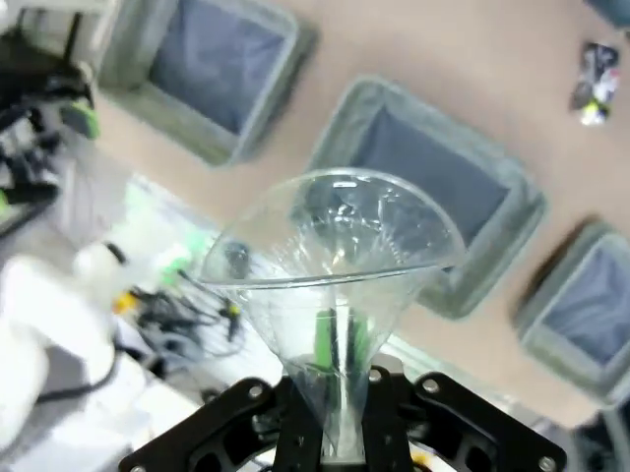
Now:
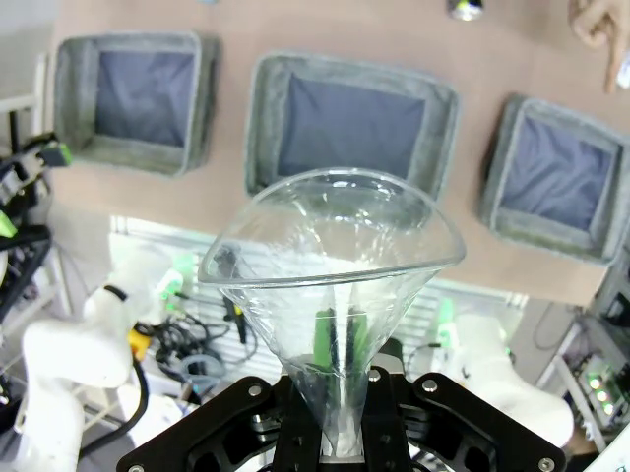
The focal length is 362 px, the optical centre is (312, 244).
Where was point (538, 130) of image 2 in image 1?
[602, 261]
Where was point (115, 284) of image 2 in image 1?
[117, 244]
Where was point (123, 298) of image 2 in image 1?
[121, 261]
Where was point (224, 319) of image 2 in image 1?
[219, 312]
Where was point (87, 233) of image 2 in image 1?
[111, 159]
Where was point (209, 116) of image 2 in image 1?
[277, 114]
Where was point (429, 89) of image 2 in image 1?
[519, 181]
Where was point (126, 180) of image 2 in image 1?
[164, 144]
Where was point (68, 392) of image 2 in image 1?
[38, 344]
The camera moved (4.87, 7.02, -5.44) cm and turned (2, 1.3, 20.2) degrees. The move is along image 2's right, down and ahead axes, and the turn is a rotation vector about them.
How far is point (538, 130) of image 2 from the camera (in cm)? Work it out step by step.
Same point in image 1: (602, 261)
Lens distortion: too large to triangulate
Estimated depth: about 48.9 cm
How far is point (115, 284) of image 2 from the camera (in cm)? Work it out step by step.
Same point in image 1: (117, 244)
Lens distortion: too large to triangulate
Estimated depth: about 68.9 cm
